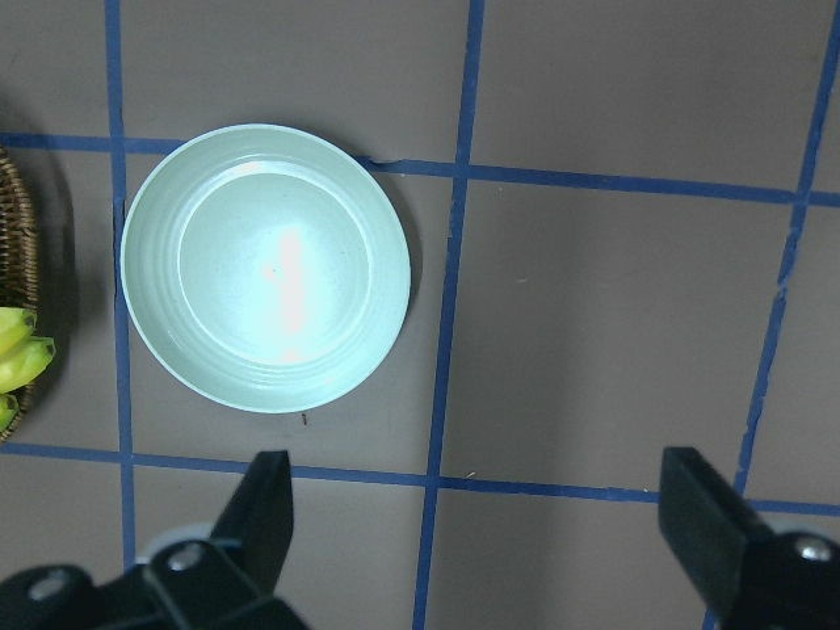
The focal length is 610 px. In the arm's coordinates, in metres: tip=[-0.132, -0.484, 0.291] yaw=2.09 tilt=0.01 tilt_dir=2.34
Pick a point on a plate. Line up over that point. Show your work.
Plate: pixel (267, 274)
Where the gripper would land: (451, 285)
Gap right in the picture ≈ -0.131 m
Gap up in the picture ≈ 0.010 m
Picture right, in the arm's axes = (cos(yaw), sin(yaw)) = (cos(2.09), sin(2.09)) = (-0.496, 0.868)
Picture up, in the arm's axes = (-sin(yaw), cos(yaw)) = (-0.868, -0.496)
Move = gap right × picture right + gap up × picture up = -0.131 × (-0.496, 0.868) + 0.010 × (-0.868, -0.496) = (0.056, -0.119) m
Goal = tip + move = (-0.132, -0.484) + (0.056, -0.119) = (-0.076, -0.603) m
Distance to move = √(0.056² + (-0.119)²) = 0.132 m
Lined up already (within 0.02 m)? 0.132 ≥ 0.02, so no
